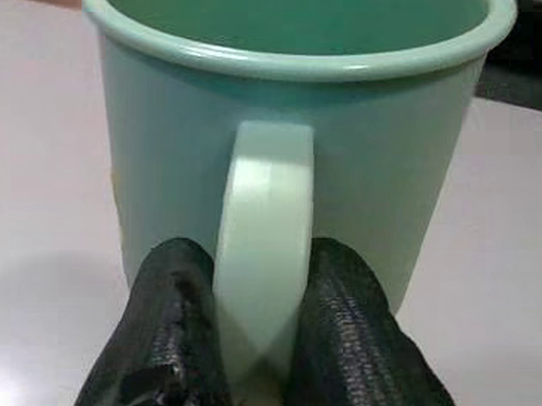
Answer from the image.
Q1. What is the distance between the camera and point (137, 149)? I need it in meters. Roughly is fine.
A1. about 0.11 m

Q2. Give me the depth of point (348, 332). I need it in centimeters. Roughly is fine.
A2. about 7 cm

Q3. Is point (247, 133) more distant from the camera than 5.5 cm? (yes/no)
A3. yes

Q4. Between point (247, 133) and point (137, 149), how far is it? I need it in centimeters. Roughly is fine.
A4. about 3 cm

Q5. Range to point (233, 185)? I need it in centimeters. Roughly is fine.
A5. about 8 cm

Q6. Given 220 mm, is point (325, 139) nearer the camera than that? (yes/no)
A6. yes

